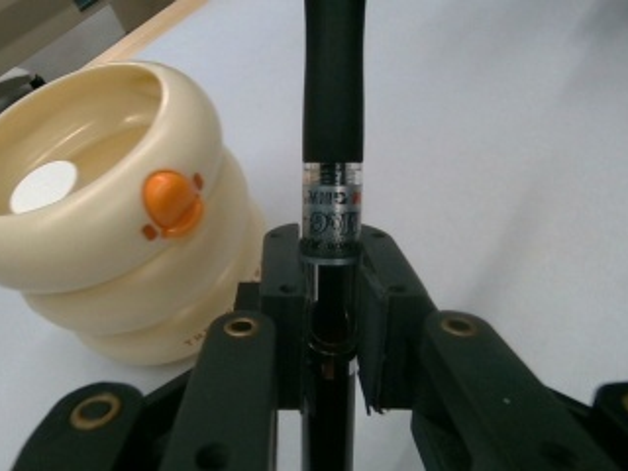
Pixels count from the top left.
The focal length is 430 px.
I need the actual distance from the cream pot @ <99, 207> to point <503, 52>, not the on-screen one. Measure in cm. approx. 27.2 cm
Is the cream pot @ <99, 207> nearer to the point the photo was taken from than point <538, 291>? yes
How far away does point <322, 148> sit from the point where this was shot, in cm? approx. 7.8 cm
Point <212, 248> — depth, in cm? approx. 15.6 cm
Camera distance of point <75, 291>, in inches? approx. 5.3 in
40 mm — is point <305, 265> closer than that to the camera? no
